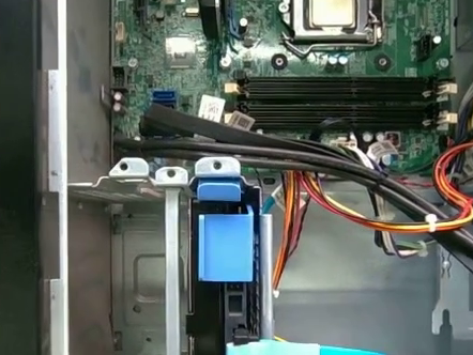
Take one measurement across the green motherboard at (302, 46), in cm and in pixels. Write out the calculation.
Actual size ~ 24.6 cm
Endpoints: (113, 50), (451, 44)
Size in pixels = sqrt((451 - 113)**2 + (50 - 44)**2) = 338 px
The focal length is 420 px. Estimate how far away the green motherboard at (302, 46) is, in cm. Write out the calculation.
Depth = focal length * actual size / size in pixels = 420 * 24.6 / 338 = 30.6 cm
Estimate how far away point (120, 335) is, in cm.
31.7
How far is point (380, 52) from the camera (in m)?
0.305
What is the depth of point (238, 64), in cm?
30.5
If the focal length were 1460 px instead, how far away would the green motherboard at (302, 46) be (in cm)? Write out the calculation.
Depth = focal length * actual size / size in pixels = 1460 * 24.6 / 338 = 106.3 cm
